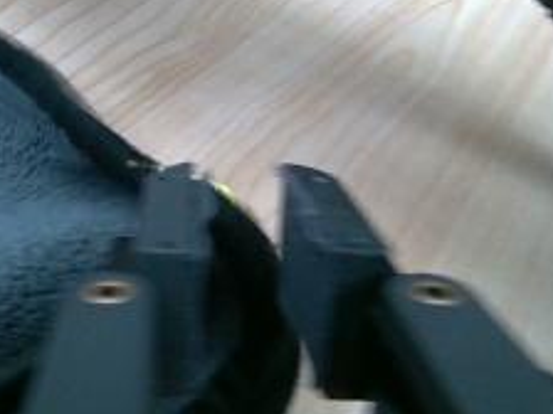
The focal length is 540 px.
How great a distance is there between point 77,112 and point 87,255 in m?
0.052

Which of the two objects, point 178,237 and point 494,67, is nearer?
point 178,237

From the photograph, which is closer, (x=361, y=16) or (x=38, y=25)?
(x=38, y=25)

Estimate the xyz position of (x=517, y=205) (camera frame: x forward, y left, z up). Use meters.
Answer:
(0.185, -0.075, 0.000)

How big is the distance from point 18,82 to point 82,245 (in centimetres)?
6.4

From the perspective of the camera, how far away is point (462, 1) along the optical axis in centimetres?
24.5

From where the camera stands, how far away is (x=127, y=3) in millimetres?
191

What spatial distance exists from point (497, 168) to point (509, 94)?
0.040 metres

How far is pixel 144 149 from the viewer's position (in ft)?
0.516

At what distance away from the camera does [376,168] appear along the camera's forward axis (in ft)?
0.583

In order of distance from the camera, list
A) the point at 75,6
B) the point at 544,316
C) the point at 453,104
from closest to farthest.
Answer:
the point at 544,316 → the point at 75,6 → the point at 453,104

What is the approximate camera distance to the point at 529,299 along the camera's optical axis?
16.5cm

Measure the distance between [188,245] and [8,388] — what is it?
2.9cm

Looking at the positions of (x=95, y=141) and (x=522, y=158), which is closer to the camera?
(x=95, y=141)

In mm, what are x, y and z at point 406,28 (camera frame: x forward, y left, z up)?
(225, -50, 72)

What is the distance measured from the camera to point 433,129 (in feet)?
0.639

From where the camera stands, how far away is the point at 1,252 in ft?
0.328

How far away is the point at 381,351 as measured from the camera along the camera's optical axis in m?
0.074

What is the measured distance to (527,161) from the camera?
198mm

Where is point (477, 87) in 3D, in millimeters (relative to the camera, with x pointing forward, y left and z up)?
(213, -73, 45)

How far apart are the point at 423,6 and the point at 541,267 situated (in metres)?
0.121

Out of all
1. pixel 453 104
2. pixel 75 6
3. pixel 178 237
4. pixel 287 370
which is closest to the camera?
pixel 178 237
